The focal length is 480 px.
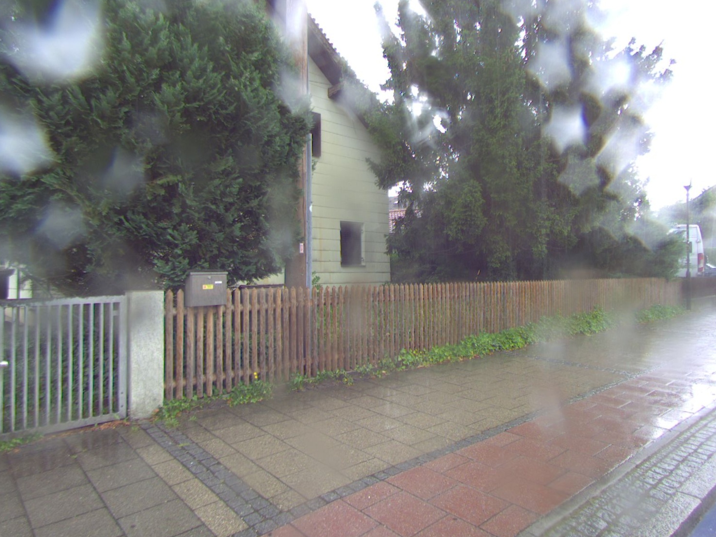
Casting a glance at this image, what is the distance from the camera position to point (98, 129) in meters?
3.93

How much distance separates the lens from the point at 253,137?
4686 millimetres

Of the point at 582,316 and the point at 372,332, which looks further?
the point at 582,316

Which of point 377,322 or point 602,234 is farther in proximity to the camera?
point 602,234

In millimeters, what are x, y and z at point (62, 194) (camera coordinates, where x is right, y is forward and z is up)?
(-2443, 3921, 593)

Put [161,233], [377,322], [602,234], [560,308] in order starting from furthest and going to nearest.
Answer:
[602,234] > [560,308] > [377,322] > [161,233]

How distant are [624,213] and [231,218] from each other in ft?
40.2

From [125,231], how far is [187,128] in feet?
3.49

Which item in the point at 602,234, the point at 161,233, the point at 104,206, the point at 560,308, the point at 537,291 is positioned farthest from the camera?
the point at 602,234

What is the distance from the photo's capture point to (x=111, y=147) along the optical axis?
405 centimetres

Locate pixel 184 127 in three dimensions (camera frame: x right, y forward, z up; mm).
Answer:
(-1597, 4364, 1242)

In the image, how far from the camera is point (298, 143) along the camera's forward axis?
17.9 feet

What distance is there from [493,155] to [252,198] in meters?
5.57

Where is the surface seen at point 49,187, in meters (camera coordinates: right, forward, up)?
(-2.52, 3.87, 0.64)

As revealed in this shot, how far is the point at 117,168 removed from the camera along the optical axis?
13.6 feet

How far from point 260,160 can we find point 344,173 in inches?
306

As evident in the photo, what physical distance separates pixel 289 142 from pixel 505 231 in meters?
5.55

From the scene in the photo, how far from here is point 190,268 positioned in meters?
4.67

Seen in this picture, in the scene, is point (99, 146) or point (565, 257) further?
point (565, 257)

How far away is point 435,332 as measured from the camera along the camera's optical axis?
757cm

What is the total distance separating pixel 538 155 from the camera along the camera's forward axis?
29.6 ft

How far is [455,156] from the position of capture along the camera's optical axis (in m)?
10.4

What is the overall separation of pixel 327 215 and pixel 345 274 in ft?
5.13
